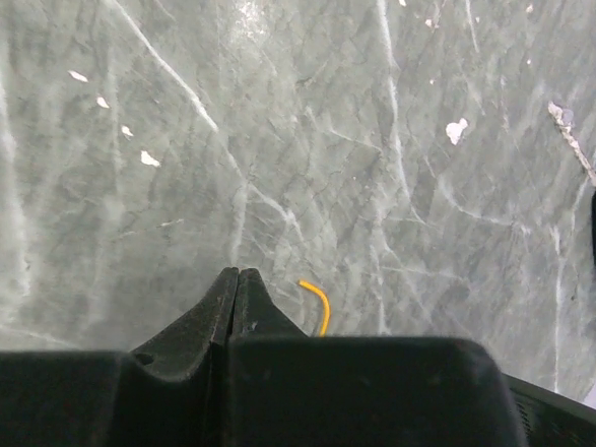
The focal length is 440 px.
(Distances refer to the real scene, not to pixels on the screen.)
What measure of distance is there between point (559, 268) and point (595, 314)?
2.88 inches

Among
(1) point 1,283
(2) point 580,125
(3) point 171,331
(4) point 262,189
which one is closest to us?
(3) point 171,331

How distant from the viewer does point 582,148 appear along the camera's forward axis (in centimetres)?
25.8

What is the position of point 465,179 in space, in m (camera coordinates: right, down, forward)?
(0.078, -0.021, 0.214)

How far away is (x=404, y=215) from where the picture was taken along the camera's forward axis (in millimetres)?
200

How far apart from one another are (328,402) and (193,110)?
122mm

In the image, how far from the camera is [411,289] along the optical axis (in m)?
0.22

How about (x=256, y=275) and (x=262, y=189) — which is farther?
(x=262, y=189)

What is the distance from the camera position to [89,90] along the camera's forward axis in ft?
0.40

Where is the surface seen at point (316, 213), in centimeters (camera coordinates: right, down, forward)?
(0.7, -0.4, 17.4)

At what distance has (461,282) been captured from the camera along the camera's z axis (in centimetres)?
23.5

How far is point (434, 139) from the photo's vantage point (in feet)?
0.64

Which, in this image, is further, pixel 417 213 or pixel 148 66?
pixel 417 213

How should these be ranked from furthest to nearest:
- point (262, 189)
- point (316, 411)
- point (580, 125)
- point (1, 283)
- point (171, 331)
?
point (580, 125), point (262, 189), point (1, 283), point (171, 331), point (316, 411)

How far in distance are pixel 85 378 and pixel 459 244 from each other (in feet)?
0.71

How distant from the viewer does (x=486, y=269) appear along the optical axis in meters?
0.24

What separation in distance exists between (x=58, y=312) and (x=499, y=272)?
0.719 ft

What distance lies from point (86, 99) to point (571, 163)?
25.1 centimetres

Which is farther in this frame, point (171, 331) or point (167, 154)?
point (167, 154)

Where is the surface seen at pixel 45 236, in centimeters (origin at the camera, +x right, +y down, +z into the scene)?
(-7.5, 0.4, 12.4)

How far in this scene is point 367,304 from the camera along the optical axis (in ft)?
0.67

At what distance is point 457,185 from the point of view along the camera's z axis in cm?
21.2

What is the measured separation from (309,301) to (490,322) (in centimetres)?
13.1
